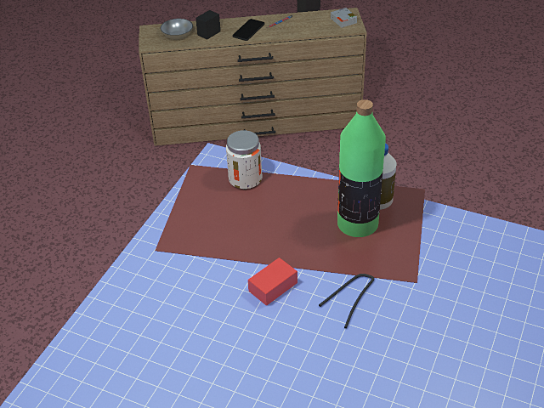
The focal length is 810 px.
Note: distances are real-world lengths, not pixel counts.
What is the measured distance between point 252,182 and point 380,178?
1.061 ft

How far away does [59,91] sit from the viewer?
3592mm

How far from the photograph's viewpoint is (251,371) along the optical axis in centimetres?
146.3

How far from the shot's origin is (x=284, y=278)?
1.58 meters

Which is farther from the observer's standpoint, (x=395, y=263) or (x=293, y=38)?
(x=293, y=38)

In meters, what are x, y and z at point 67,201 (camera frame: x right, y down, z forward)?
(-0.772, -0.011, 3.058)

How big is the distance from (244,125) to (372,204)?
166.6 cm

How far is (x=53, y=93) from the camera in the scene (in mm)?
3584

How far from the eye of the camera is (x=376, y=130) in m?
1.54

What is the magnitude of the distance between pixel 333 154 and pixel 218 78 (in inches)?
21.39

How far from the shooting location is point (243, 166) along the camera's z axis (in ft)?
5.82

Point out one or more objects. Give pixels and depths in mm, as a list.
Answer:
- block (272, 281): 1573 mm
- bottle (360, 172): 1583 mm

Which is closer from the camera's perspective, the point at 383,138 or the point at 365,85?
the point at 383,138

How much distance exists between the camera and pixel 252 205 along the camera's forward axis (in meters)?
1.79

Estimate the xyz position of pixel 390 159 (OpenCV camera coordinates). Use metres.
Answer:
(0.249, -0.094, 1.701)

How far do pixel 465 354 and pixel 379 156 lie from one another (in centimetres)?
40.5

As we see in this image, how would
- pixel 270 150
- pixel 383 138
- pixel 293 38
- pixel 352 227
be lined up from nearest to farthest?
1. pixel 383 138
2. pixel 352 227
3. pixel 293 38
4. pixel 270 150

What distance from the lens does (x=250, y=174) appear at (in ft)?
5.88
